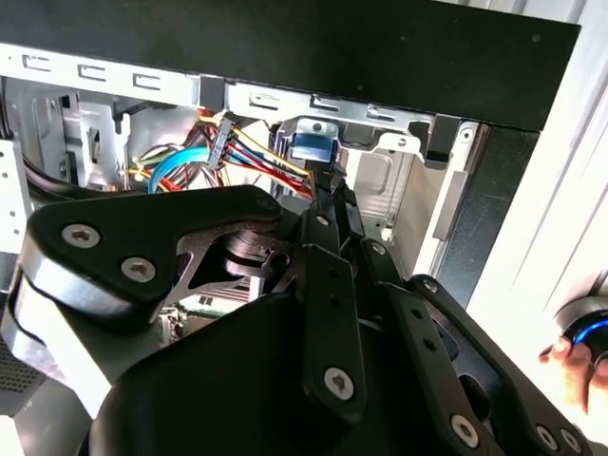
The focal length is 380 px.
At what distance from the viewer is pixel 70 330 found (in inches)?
2.60

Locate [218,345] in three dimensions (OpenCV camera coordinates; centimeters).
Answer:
(-1.6, 2.2, 7.0)

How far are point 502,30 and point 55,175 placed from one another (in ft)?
1.11

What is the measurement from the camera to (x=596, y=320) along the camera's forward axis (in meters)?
0.35

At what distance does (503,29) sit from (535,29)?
0.034 ft

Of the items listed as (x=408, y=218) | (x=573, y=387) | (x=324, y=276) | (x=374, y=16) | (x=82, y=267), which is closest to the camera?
(x=82, y=267)

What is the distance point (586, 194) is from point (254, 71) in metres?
0.32

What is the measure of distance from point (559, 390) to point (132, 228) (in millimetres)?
424

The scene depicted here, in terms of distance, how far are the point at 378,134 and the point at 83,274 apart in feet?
0.42

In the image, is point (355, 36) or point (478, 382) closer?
point (478, 382)

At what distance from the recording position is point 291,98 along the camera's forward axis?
14.3 cm

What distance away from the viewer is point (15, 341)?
82mm

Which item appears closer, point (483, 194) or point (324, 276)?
point (324, 276)

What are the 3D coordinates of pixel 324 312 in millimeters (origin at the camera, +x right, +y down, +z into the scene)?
(5, 18, 80)

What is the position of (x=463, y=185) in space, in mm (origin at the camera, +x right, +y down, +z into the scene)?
(65, -16, 152)

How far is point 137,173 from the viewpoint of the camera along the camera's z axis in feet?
0.93

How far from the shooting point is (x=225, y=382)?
0.209ft

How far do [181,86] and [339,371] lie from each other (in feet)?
0.41

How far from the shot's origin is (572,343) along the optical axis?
35.1cm

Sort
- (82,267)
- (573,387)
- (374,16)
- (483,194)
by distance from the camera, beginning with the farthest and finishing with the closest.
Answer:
(573,387), (483,194), (374,16), (82,267)

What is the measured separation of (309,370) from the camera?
0.210 feet

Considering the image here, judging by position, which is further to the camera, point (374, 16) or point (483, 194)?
point (483, 194)

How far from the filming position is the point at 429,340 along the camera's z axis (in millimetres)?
88
